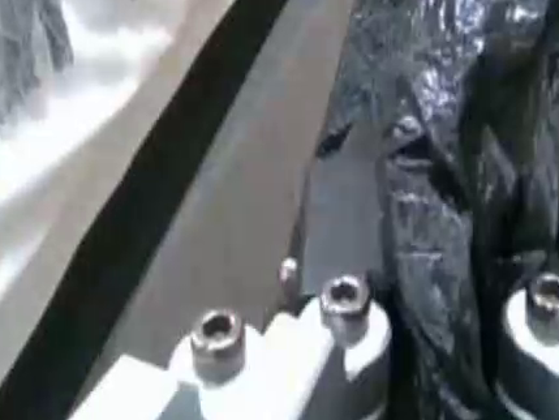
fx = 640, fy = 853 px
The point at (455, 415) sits 4 in from the camera.
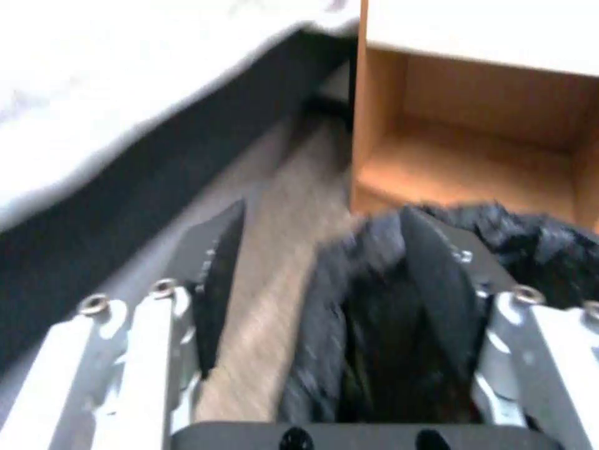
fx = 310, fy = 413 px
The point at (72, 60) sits 8 in from the camera.
